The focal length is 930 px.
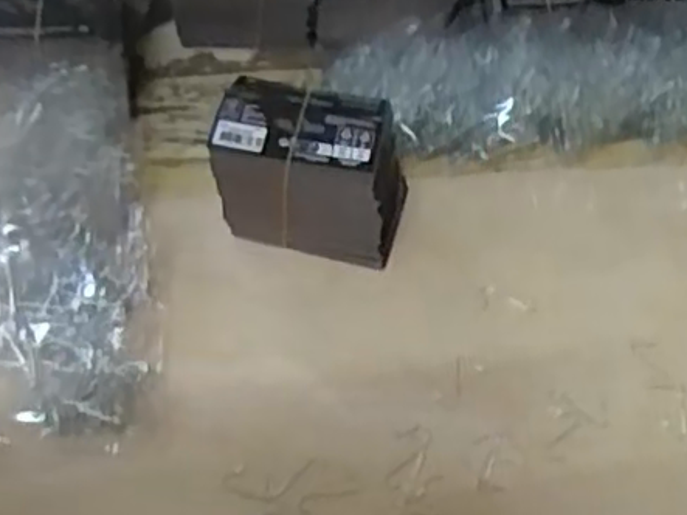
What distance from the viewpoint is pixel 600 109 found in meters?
0.648

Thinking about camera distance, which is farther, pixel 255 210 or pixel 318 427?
pixel 255 210

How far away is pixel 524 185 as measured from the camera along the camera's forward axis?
64.2 centimetres

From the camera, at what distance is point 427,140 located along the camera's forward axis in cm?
62.7

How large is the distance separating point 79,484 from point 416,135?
306 millimetres

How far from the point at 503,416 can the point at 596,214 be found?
0.622ft

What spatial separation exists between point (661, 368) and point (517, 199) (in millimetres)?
153

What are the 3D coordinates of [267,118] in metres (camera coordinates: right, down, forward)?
(-0.045, -0.083, 0.558)

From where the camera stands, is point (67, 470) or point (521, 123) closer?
point (67, 470)

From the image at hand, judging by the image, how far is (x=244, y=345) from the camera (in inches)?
21.15

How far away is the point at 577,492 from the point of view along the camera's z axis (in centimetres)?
48.9

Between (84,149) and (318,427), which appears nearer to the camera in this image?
(318,427)

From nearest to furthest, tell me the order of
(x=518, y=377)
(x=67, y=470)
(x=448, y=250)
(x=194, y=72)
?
(x=67, y=470)
(x=518, y=377)
(x=448, y=250)
(x=194, y=72)

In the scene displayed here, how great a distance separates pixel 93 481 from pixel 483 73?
367 millimetres

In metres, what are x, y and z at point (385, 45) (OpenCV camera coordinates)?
(0.030, -0.152, 0.667)

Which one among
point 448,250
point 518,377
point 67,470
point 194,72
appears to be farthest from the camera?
point 194,72

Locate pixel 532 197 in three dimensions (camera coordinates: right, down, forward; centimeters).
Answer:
(13.1, -4.1, 63.7)

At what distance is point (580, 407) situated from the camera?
52.4 centimetres

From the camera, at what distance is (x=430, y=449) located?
0.498 meters

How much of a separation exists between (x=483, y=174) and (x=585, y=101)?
0.090 meters

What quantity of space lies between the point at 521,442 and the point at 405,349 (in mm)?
85

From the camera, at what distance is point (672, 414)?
20.56 inches

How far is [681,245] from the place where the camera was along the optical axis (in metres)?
0.613
